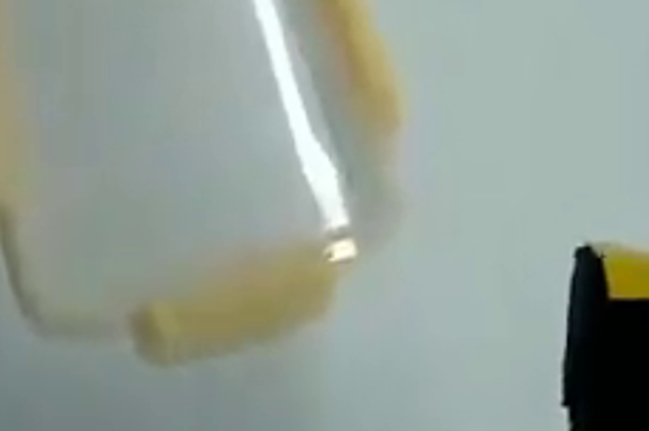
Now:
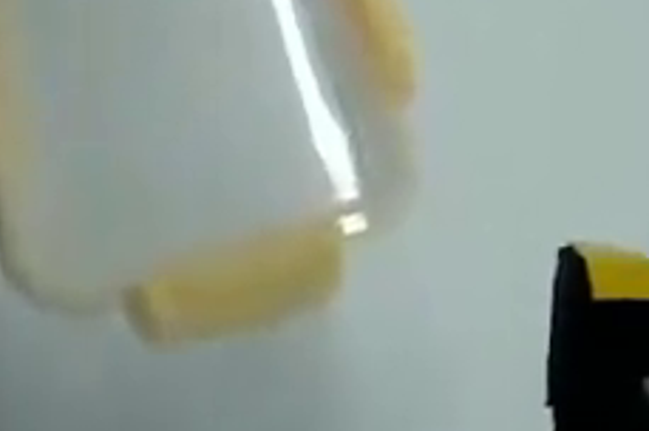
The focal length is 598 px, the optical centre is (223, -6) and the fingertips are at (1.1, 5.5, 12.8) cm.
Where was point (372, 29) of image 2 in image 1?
[360, 66]
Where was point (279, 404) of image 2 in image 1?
[272, 419]
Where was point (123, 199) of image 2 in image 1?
[123, 226]
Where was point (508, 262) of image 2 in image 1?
[496, 278]
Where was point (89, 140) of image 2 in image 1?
[91, 170]
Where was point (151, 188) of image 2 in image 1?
[150, 215]
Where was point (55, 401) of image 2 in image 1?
[58, 417]
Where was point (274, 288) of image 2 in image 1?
[265, 310]
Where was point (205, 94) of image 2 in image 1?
[200, 127]
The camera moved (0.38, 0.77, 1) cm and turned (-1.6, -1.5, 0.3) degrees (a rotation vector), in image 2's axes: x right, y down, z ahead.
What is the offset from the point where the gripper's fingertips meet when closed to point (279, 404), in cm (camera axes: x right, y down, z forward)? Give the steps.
In image 1: (272, 419)
Lens distortion: noticeable, but triangulation still works here
Without the rotation = (272, 419) rotated by (1.6, 1.5, -0.3) degrees = (289, 395)
Shift in x = 289 - 279 = 10 px
Pixels from centre = 289 - 223 = 66 px
Depth = (focal length * move right - pixels from centre * move ahead) / shift = (598 * 0.38 - 66 * 1) / 10 = (227.24 - 66) / 10 = 161.24 / 10 = 16.1 cm
Right of the camera ≈ 1.8 cm
Down from the camera ≈ 13.4 cm
Offset = (right, down, depth) - fingertips = (1.8, 13.4, 16.1) - (1.1, 5.5, 12.8) = (0.7, 7.9, 3.3) cm
Between the fingers? no
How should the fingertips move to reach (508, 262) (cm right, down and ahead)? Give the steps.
In image 1: (496, 278)
Lens distortion: too large to triangulate
Depth ≈ 18.5 cm
Right of the camera ≈ 10.4 cm
Down from the camera ≈ 9.8 cm
Offset = (right, down, depth) - fingertips = (10.4, 9.8, 18.5) - (1.1, 5.5, 12.8) = (9.3, 4.3, 5.7) cm
Between the fingers? no
